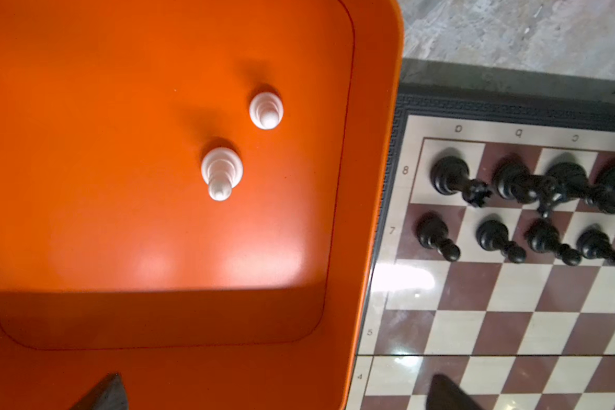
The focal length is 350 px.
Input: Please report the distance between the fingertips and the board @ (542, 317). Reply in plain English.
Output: It's 20.1 cm.
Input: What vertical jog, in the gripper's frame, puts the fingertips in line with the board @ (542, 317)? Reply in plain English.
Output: Go 7.2 cm down.
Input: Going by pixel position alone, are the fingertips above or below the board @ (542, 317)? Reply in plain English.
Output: The fingertips appear below the board @ (542, 317) in the camera image.
